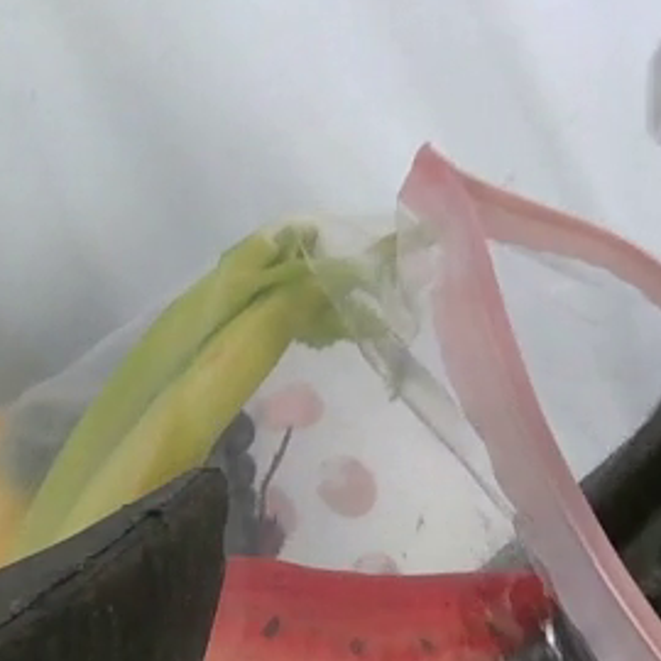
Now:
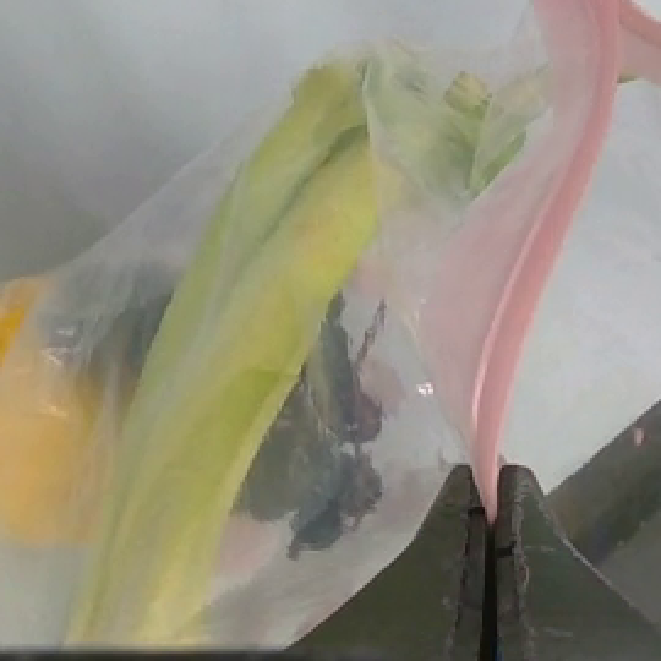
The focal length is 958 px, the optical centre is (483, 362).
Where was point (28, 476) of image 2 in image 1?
out of view
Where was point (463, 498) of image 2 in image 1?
on the gripper
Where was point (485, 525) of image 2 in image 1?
on the gripper
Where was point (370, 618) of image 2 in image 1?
on the gripper
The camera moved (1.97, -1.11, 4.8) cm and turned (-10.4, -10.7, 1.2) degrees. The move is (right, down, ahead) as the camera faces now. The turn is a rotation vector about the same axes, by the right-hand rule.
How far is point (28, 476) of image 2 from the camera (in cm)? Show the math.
Same point in image 1: out of view, so can't triangulate
Depth by eye ≈ 29.0 cm
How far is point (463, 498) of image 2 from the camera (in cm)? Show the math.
Same point in image 1: it moves with the camera, so can't triangulate
Depth by eye ≈ 12.9 cm
